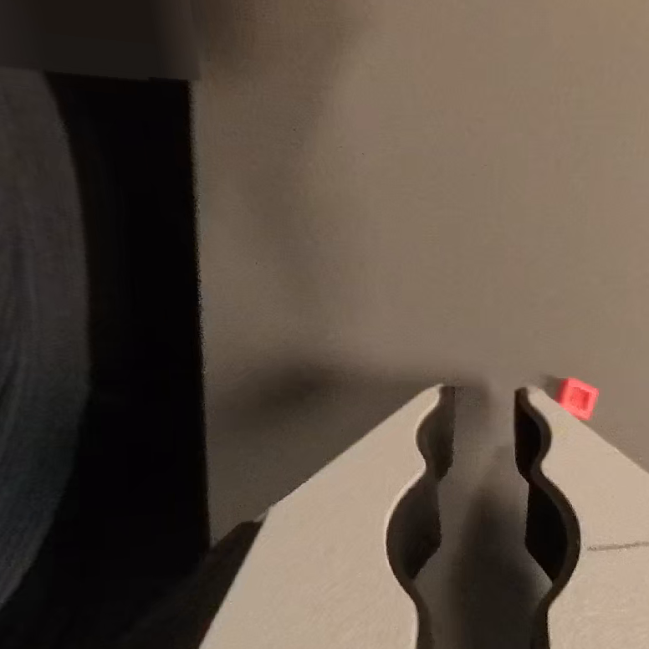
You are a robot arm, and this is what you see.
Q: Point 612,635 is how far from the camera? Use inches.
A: 2.6 in
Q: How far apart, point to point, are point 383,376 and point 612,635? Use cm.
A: 10.9 cm
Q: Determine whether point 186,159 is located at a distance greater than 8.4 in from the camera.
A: yes
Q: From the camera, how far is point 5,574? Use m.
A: 0.256 m
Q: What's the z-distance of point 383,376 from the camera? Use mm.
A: 173 mm
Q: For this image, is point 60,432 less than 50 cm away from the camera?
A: yes
